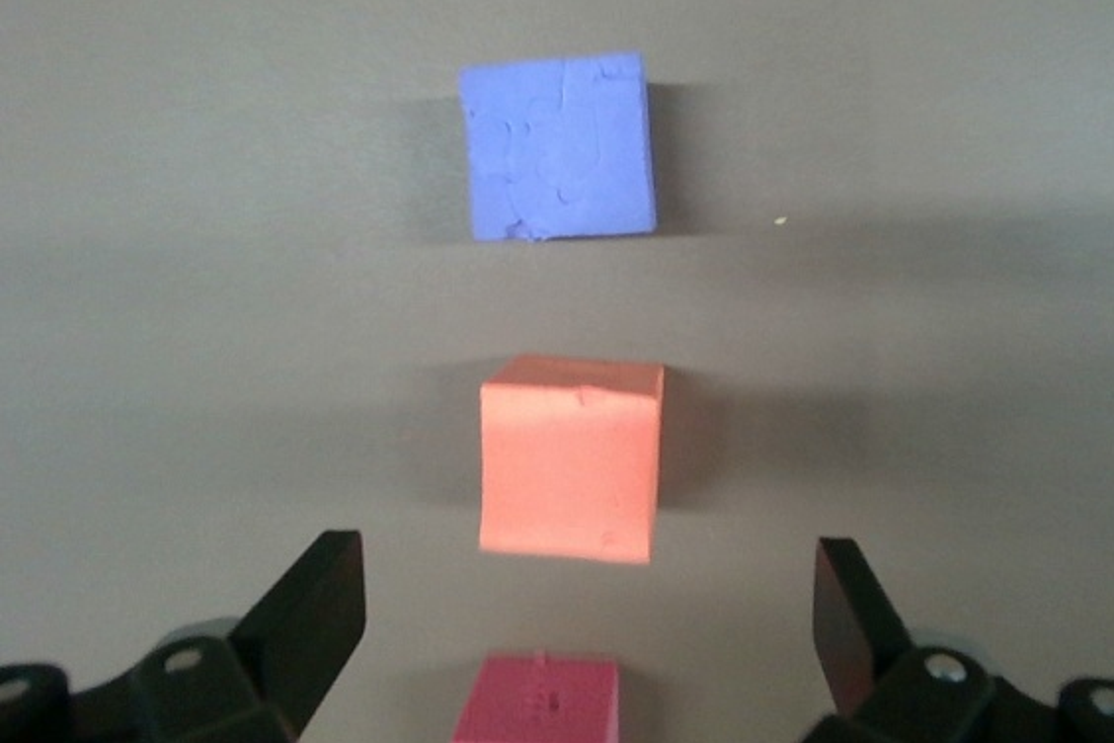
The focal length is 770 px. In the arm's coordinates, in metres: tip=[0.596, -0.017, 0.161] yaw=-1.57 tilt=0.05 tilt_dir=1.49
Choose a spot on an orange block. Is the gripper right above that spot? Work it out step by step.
Orange block: pixel (571, 457)
Going straight down, the gripper lands at: (622, 445)
Error right in the picture ≈ -0.018 m
Error up in the picture ≈ -0.004 m
Picture right, in the arm's axes = (cos(yaw), sin(yaw)) = (cos(-1.57), sin(-1.57)) = (0.001, -1.000)
Picture up, in the arm's axes = (-sin(yaw), cos(yaw)) = (1.000, 0.001)
Move = error right × picture right + error up × picture up = -0.018 × (0.001, -1.000) + (-0.004) × (1.000, 0.001) = (-0.004, 0.018) m
New position = tip + move = (0.596, -0.017) + (-0.004, 0.018) = (0.592, 0.001) m
Distance to move = √((-0.004)² + 0.018²) = 0.018 m
Lined up (within 0.02 m)? 0.018 < 0.02, so yes
